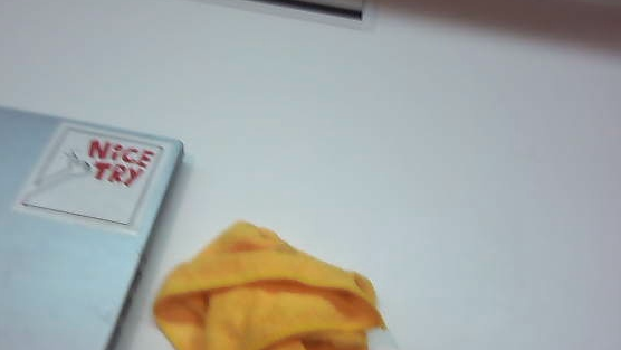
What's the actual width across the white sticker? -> approx. 8.3 cm
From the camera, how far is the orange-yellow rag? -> approx. 30.1 cm
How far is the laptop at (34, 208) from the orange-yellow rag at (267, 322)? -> approx. 18.8 cm
